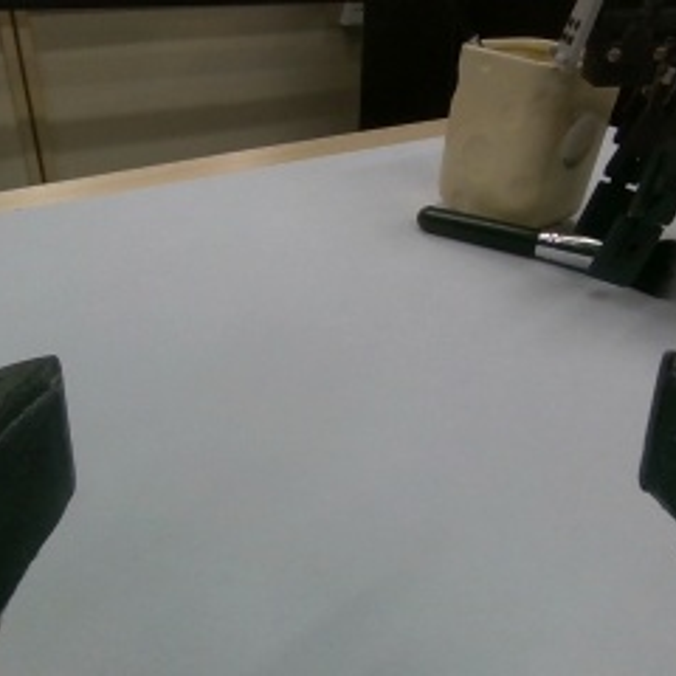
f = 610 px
camera-to-brush at pixel <542, 246> distance:
0.375 meters
camera-to-white table at pixel <235, 367> distance:
0.278 meters
camera-to-cup at pixel <522, 133> distance:
0.370 meters
the cup at pixel <522, 133> width, estimated:
0.098 meters
Distance (the brush at pixel <542, 246>, the white table at pixel <235, 367>):
0.215 meters
